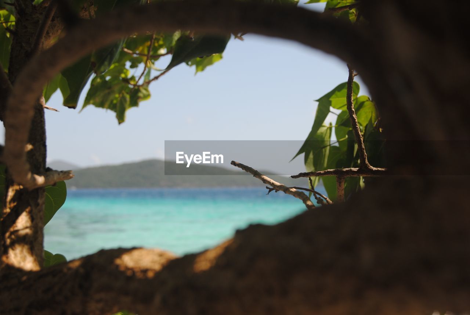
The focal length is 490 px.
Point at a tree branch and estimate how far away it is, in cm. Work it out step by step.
Location: (354, 121)
Endpoints: (347, 65), (364, 168)
Span in pixels = √((364 − 347)² + (168 − 65)²) = 104 px
Actual span ≈ 23.0 cm
Distance from the camera = focal length × actual span ÷ span in pixels = 490 × 23.0 ÷ 104 = 108.4 cm
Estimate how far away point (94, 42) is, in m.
0.711
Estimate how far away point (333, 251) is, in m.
0.657
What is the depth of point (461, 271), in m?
0.628
